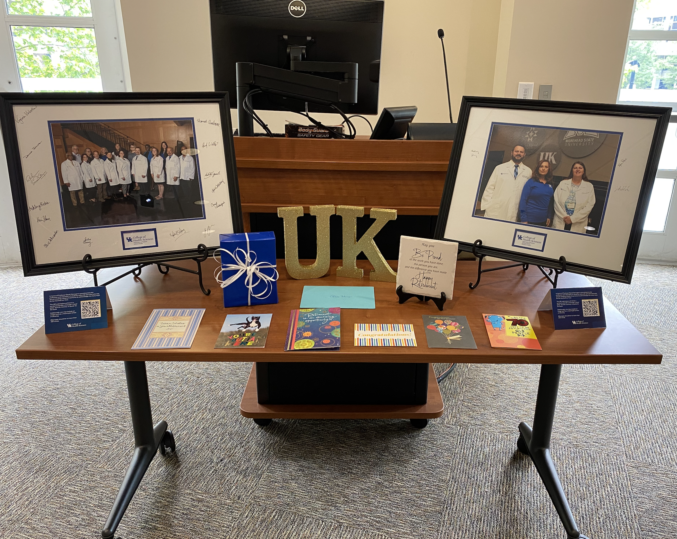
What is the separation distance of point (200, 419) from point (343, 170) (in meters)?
1.13

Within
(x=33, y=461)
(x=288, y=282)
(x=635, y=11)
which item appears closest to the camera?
(x=288, y=282)

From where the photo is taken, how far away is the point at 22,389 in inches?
80.4

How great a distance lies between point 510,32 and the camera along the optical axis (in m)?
2.53

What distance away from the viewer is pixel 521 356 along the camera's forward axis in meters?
1.04

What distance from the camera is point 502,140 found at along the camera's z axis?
1226mm

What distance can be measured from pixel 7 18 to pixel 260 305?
2.97 meters

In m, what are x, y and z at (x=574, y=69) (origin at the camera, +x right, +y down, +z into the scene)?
(1.29, -1.10, 2.59)

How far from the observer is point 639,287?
10.0 feet

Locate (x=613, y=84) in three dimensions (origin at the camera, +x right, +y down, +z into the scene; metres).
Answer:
(1.53, -1.03, 2.62)

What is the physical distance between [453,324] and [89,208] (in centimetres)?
94

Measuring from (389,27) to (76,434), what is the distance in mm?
2839

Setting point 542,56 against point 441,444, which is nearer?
point 441,444

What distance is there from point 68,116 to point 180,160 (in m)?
0.27

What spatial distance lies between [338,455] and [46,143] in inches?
51.5

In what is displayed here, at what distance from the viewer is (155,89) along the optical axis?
10.2 feet

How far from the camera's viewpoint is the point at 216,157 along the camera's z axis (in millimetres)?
1247

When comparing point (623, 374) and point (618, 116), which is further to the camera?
point (623, 374)

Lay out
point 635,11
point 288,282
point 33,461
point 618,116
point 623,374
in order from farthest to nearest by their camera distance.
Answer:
point 635,11 → point 623,374 → point 33,461 → point 288,282 → point 618,116

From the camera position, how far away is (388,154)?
1.46 metres

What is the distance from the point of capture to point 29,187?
111cm

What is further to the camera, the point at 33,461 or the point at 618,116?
the point at 33,461

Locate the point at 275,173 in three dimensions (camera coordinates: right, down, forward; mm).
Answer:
(-199, -301, 1488)
